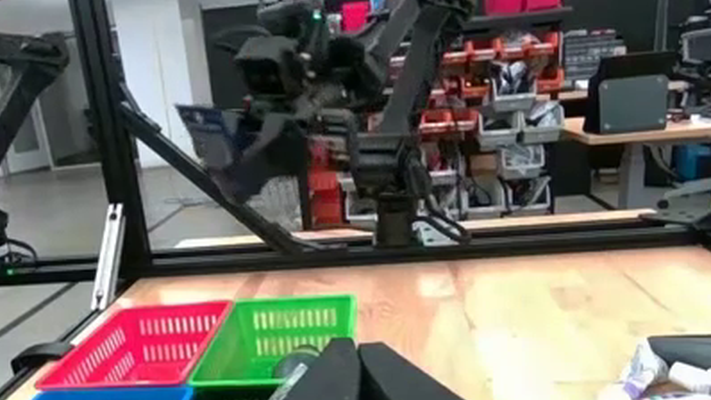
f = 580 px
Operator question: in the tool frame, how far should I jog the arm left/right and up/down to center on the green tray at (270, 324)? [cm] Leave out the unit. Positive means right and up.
(-3.6, -18.3)
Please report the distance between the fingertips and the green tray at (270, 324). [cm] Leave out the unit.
41.8
